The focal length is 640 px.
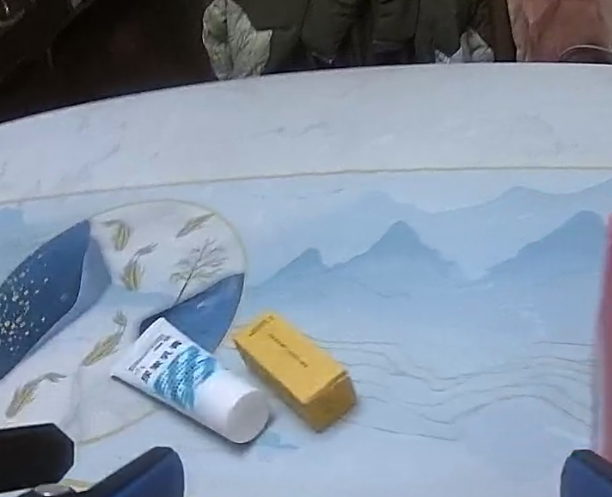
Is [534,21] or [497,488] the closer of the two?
[497,488]

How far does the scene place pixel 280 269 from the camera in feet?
1.477

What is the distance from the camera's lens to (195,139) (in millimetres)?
617

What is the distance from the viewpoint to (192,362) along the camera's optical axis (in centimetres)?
36.7

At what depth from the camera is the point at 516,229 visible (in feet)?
1.400

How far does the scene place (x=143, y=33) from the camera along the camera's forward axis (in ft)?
10.709

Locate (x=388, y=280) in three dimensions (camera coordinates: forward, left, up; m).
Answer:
(0.419, -0.054, -0.021)

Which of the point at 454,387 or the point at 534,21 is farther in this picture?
the point at 534,21

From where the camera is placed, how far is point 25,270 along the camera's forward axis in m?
0.528

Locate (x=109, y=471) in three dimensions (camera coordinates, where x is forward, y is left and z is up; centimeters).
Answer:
(35.5, 12.0, -13.0)

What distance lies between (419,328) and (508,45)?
88.2 cm

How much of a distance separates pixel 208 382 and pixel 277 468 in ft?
0.198

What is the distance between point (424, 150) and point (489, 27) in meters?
0.748

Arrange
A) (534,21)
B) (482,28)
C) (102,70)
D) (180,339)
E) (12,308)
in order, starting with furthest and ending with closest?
(102,70), (482,28), (534,21), (12,308), (180,339)

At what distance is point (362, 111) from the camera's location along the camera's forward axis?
1.918 feet

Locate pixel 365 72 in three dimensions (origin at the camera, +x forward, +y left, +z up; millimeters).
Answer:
(642, -58, 181)

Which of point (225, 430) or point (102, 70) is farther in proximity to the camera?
point (102, 70)

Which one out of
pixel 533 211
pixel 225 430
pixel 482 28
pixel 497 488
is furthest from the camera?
pixel 482 28

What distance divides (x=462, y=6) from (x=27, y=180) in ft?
2.772

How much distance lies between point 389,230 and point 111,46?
3.208 meters

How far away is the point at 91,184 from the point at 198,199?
13.9 centimetres

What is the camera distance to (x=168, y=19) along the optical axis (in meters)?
3.304

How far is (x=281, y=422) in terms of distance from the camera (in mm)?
354
